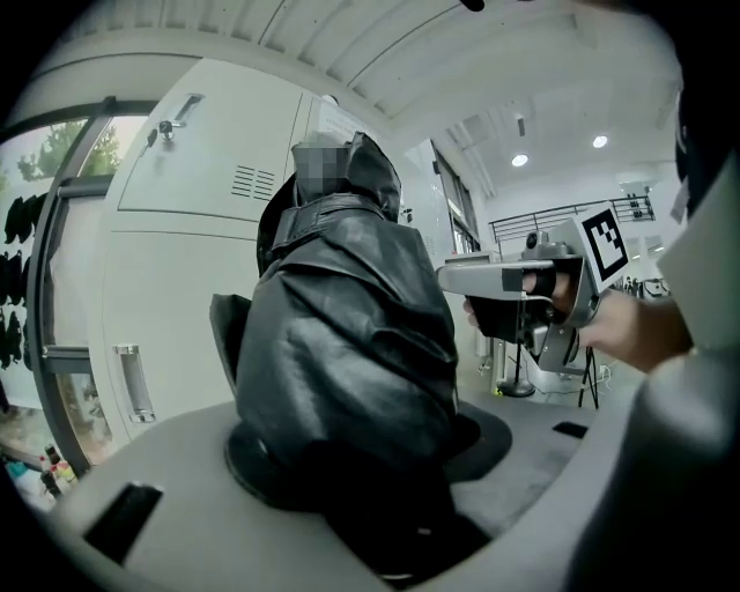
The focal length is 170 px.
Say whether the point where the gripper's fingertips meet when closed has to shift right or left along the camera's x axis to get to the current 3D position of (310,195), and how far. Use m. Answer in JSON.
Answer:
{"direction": "left", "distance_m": 0.049}

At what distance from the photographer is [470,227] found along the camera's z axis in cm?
412.8

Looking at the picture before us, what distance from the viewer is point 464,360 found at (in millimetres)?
380

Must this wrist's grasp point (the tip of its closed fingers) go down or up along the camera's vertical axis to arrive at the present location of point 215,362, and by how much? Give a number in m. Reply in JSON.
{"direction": "down", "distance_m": 0.038}

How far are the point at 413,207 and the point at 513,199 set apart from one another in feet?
22.682

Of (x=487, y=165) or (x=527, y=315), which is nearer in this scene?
(x=527, y=315)

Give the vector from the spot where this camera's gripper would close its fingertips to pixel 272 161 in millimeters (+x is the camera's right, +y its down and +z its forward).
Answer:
(-188, -302, 140)

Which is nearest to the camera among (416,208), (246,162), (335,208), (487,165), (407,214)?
(335,208)

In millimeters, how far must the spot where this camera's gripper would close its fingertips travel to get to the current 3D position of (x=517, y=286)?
123

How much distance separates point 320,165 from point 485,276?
0.149 m

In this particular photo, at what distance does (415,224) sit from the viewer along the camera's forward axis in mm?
576

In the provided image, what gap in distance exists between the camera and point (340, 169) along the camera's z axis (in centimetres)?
10.3

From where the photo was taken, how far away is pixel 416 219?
58.4cm

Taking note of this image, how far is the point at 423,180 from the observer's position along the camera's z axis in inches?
26.60

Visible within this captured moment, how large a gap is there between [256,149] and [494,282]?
410 mm

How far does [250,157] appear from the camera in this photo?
0.727ft

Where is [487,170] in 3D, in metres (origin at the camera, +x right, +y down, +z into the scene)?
(3.708, -3.981, 4.207)

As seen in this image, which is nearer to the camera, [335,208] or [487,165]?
[335,208]

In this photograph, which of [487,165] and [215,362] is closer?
[215,362]

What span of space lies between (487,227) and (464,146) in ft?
9.023

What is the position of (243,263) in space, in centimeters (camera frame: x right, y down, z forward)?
(-18.7, -4.9, 22.3)

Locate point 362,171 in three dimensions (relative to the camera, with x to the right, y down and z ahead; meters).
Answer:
(-0.005, -0.086, 0.105)

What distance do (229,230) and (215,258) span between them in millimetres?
47

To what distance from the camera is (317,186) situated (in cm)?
10.7

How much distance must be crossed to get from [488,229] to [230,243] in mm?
6843

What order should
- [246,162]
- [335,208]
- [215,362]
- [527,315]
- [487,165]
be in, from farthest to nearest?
[487,165], [246,162], [215,362], [527,315], [335,208]

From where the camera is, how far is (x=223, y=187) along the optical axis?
197mm
